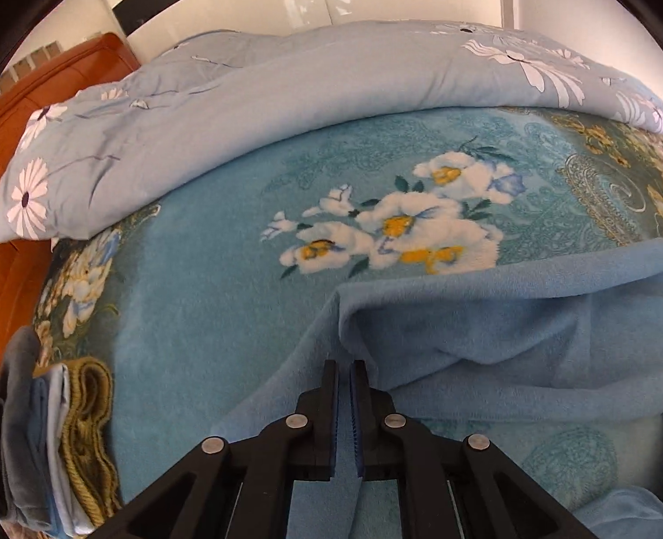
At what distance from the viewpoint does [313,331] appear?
118 millimetres

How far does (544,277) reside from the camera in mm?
88

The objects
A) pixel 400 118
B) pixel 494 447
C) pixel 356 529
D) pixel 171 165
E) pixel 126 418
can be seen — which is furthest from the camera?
pixel 171 165

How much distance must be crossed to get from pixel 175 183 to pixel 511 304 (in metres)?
0.403

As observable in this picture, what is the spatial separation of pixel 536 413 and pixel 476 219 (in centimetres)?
14.3

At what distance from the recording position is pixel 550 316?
0.349 feet

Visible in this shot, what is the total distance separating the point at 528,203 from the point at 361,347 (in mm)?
189

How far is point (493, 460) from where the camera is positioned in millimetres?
50

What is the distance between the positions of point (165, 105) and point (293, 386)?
2.115ft

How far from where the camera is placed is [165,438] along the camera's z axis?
14.8cm

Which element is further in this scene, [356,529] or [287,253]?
[287,253]

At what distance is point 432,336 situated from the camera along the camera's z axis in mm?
118

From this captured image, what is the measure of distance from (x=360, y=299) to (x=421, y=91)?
0.296 meters

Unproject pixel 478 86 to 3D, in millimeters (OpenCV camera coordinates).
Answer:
(182, -240, 248)

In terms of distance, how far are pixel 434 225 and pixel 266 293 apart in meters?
0.135

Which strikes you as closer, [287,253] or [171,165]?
[287,253]

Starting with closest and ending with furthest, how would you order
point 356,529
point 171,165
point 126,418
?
point 356,529
point 126,418
point 171,165

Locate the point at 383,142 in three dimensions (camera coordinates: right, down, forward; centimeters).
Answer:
(5.4, -13.8, 26.6)

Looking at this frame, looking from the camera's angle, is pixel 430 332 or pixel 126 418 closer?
pixel 430 332

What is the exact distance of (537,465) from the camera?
0.281 ft

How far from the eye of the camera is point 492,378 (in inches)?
4.70

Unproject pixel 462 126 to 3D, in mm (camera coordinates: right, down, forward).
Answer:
(146, -167, 253)

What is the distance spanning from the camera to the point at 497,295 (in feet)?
0.301
